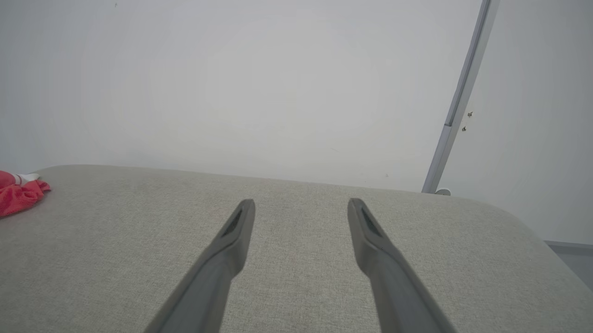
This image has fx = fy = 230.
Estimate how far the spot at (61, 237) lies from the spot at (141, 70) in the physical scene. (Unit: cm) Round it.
42
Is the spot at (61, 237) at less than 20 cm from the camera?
No.
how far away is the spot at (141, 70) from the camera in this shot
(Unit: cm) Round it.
56
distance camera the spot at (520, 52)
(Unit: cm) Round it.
51
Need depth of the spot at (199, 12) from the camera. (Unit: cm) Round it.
49
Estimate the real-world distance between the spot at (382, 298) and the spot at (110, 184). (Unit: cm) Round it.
54
